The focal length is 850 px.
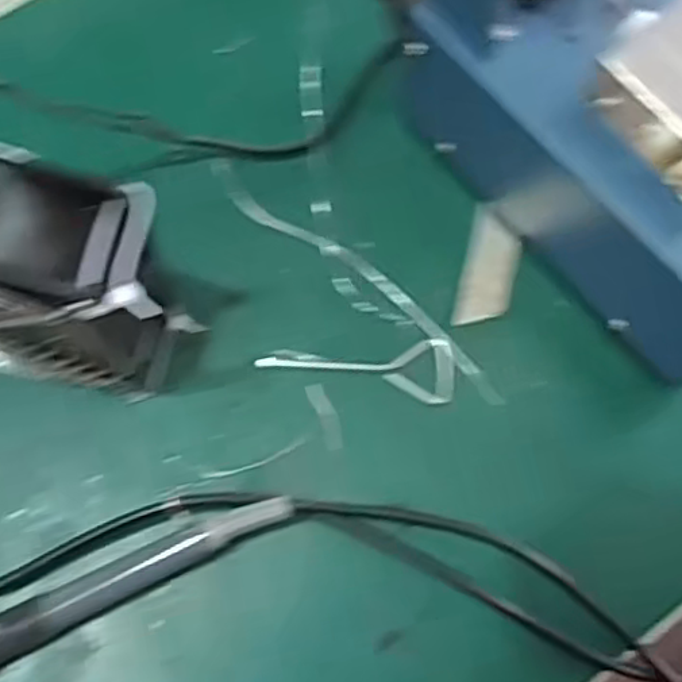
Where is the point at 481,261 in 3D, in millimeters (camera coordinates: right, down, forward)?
(63, -36, 386)

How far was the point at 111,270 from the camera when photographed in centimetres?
25.5

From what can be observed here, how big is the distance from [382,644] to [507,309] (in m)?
0.152

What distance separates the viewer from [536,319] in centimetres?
37.6

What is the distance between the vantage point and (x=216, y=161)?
39.1cm

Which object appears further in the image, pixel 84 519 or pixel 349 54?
pixel 349 54

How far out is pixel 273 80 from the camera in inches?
16.01

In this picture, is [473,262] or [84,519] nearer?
[84,519]

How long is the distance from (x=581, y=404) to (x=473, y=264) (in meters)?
0.078

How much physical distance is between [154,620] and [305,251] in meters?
0.169

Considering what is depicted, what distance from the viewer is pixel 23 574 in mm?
322

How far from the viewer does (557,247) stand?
1.269ft

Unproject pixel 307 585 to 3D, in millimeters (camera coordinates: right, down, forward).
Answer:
(-14, 99, 341)

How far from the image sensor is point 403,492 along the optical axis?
0.353m

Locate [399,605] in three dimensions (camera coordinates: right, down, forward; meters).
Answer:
(0.023, 0.106, 0.341)

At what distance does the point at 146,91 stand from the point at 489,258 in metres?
0.177

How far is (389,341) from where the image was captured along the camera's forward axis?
37.2cm

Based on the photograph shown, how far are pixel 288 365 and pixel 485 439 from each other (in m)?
0.090

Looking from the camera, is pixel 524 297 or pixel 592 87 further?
pixel 524 297

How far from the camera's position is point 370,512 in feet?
1.134

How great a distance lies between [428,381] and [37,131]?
0.200 meters
